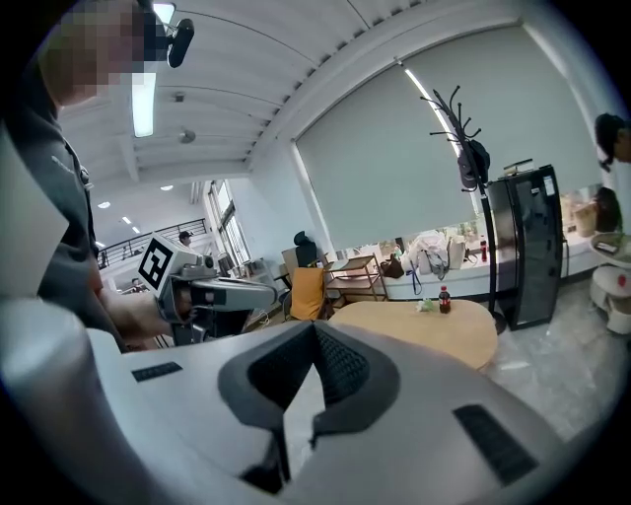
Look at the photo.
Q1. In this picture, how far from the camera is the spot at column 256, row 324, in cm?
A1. Close to 194.2 centimetres.

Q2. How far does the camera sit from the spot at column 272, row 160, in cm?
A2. Close to 214.4 centimetres.

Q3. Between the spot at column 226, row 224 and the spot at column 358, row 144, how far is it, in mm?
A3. Around 4601 millimetres.

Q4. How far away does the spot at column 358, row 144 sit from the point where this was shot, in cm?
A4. It's about 147.7 centimetres away.

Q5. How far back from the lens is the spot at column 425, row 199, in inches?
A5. Depth: 48.7 inches.

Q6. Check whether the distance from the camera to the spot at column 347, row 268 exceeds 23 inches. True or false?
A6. True

